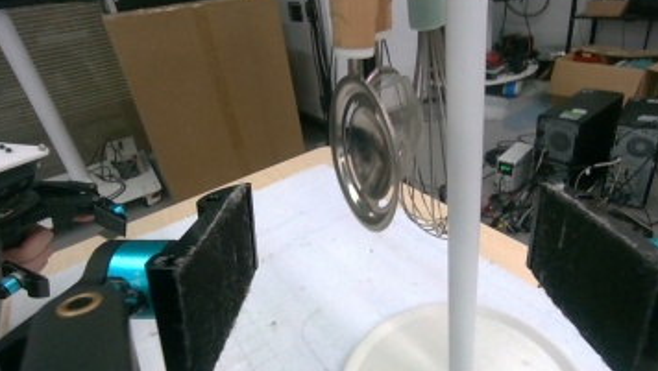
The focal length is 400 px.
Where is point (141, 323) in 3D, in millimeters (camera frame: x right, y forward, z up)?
(-215, 471, -160)

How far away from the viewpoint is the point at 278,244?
0.566 metres

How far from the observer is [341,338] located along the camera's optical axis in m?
0.405

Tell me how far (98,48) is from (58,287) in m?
2.096

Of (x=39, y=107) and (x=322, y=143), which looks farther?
(x=322, y=143)

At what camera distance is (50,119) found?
6.446 ft

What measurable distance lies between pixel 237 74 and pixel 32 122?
1.253m

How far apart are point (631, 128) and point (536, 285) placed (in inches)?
51.72

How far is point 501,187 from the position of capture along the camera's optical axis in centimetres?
169.0

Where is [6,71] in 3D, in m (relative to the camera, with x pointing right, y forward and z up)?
(-1.642, 2.145, 0.585)

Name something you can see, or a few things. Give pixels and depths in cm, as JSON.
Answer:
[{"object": "white table leg", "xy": [39, 93], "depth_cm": 192.1}, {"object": "large brown cardboard sheet", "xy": [204, 83], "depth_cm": 188.3}, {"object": "rack pole", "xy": [464, 185], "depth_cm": 21.9}, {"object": "hanging ladle", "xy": [372, 148], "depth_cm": 18.7}]

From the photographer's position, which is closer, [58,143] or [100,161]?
[58,143]

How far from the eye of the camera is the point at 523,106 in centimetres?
252.3

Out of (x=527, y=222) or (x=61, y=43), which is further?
(x=61, y=43)

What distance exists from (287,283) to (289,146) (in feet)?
5.778

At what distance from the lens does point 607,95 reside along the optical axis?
62.43 inches

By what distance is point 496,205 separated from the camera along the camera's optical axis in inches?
63.56

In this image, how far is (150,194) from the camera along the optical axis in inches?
79.93
